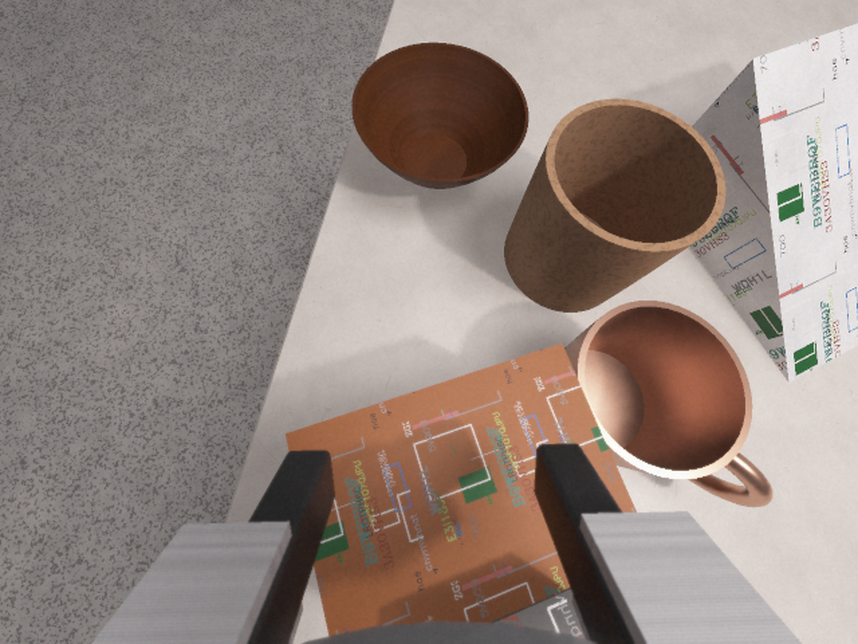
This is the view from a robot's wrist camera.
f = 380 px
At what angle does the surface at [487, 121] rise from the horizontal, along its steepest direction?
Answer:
approximately 55 deg
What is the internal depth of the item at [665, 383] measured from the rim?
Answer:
approximately 2.8 in
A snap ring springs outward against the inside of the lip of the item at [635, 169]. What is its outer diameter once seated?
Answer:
approximately 3.3 in
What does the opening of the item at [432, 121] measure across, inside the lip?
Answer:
approximately 4.4 in
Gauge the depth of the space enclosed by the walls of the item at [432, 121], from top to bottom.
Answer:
approximately 1.9 in
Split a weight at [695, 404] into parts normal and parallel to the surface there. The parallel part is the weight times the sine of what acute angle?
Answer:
approximately 86 deg
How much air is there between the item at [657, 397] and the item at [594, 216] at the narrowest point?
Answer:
approximately 0.7 in
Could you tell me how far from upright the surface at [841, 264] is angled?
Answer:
approximately 60 deg
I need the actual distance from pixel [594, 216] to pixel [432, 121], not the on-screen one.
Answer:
approximately 5.8 in
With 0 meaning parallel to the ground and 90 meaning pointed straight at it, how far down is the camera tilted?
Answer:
approximately 72 deg
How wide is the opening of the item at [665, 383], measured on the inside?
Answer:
approximately 3.1 in
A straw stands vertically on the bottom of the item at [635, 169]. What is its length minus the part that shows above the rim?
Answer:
approximately 3.6 in
